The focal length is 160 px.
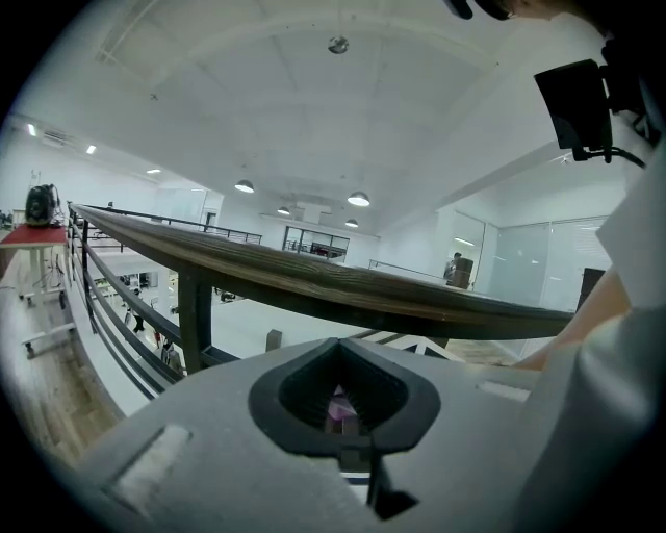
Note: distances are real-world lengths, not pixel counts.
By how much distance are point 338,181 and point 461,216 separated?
3.787 metres

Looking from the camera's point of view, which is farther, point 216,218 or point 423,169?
point 216,218

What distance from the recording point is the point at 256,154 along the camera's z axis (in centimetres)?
391.1

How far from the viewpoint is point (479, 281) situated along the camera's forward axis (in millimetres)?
2596

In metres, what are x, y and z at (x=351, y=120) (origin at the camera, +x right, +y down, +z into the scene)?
(0.319, -2.788, 2.468)

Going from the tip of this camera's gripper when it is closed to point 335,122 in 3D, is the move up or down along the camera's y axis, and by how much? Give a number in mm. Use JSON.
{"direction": "up", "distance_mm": 2903}

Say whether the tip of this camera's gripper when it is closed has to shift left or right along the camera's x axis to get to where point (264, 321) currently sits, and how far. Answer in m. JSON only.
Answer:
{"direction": "left", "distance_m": 0.878}

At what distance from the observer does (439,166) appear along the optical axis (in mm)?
2135

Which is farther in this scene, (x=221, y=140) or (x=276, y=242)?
(x=276, y=242)

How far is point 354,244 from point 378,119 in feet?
18.617

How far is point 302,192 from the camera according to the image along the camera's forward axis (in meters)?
6.261

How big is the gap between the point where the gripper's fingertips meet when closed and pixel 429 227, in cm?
347.9

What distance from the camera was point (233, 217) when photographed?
5594mm

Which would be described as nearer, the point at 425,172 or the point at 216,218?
the point at 425,172

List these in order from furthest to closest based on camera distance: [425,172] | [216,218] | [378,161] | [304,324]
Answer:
1. [216,218]
2. [378,161]
3. [425,172]
4. [304,324]

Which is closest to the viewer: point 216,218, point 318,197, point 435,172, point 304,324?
point 304,324

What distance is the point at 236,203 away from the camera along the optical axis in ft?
18.257

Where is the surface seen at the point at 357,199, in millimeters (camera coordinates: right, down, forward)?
(507, -1419, 3399)

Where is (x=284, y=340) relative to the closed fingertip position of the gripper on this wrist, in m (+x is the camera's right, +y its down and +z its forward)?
(-0.631, 0.925, 1.678)

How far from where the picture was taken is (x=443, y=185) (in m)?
1.978

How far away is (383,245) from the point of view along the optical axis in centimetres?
642.4

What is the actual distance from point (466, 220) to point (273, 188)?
6985mm

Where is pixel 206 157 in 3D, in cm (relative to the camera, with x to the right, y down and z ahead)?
(-358.3, -292.3, 318.9)

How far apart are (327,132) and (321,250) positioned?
5.641m

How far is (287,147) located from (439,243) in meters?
4.296

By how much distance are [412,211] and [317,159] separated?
2.931m

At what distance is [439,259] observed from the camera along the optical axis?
2617 millimetres
